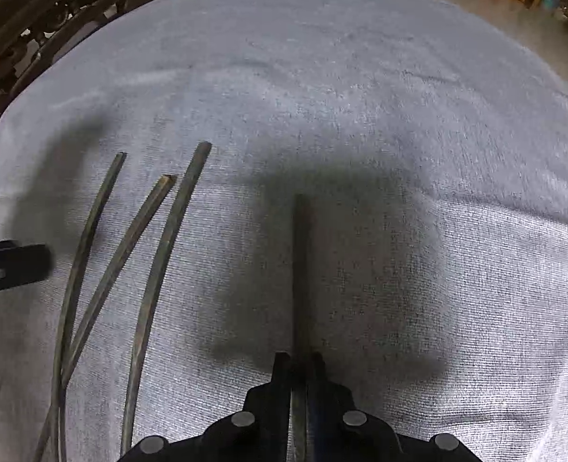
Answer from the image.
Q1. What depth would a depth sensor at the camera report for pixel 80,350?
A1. approximately 12.2cm

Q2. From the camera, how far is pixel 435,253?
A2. approximately 12.2cm

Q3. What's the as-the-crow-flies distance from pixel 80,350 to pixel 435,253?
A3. approximately 18.8cm

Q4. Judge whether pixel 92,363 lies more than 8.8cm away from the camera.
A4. yes

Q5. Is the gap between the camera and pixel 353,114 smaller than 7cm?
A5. no

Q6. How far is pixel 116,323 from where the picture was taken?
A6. approximately 12.5cm

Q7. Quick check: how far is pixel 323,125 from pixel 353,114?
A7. approximately 2.0cm

